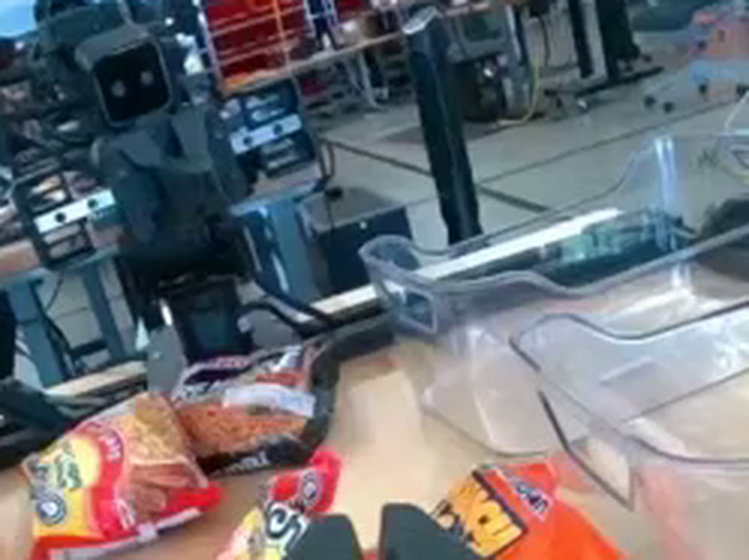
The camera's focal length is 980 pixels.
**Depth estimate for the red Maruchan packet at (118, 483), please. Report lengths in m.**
0.572 meters

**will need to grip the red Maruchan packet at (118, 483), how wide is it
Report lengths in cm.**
10.0 centimeters

